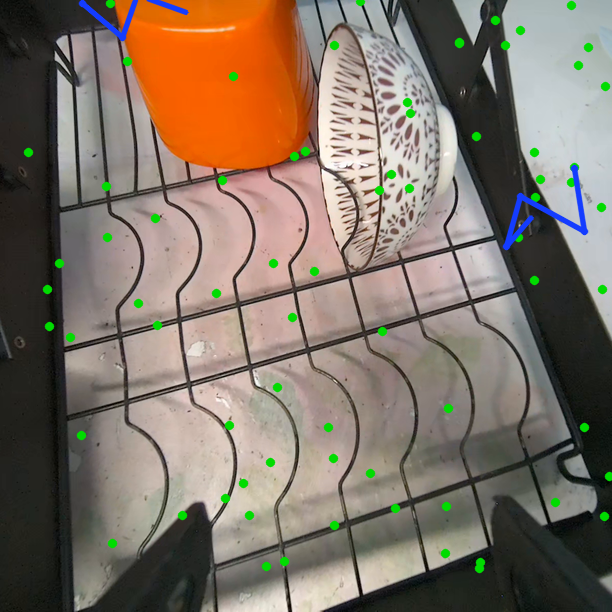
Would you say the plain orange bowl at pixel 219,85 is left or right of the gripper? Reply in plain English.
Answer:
The plain orange bowl at pixel 219,85 lies to the gripper's left.
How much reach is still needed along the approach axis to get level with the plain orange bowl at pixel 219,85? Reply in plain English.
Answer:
The axial distance from the jaws to the plain orange bowl at pixel 219,85 is 16.5 cm.
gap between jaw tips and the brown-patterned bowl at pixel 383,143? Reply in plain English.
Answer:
From the fingertips, the distance to the brown-patterned bowl at pixel 383,143 comes to 12.9 cm.
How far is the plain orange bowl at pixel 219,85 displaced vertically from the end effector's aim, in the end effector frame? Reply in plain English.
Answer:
Relative to where the jaws point in the wrist view, the plain orange bowl at pixel 219,85 is 11.0 cm up.
